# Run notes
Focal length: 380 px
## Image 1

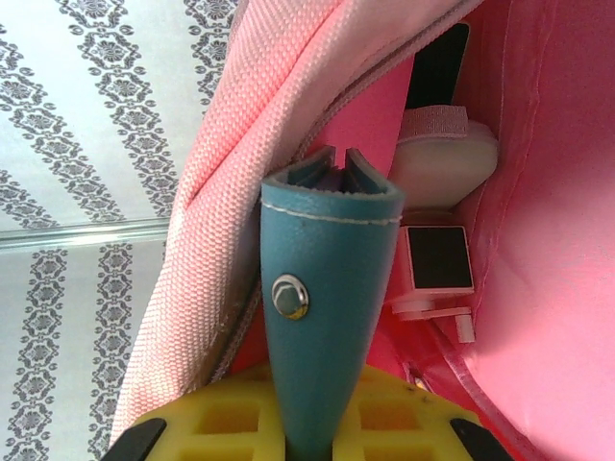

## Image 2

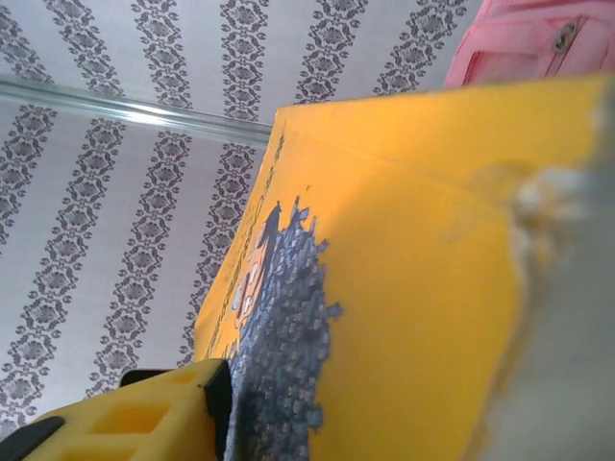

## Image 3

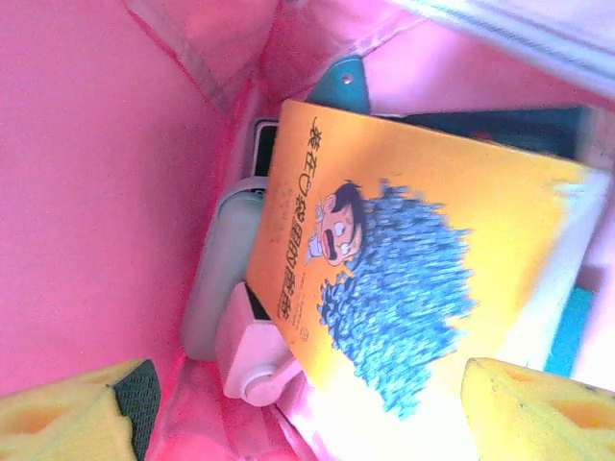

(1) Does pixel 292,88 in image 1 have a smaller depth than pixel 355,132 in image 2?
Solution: Yep.
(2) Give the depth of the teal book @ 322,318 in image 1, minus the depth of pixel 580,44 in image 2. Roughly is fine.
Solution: -13 centimetres.
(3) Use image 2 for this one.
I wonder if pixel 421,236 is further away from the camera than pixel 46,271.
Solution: Nope.
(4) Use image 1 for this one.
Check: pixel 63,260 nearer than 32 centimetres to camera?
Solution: Nope.
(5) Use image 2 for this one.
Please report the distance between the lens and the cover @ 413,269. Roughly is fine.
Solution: 6 centimetres.
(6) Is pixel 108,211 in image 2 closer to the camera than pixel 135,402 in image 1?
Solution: Nope.
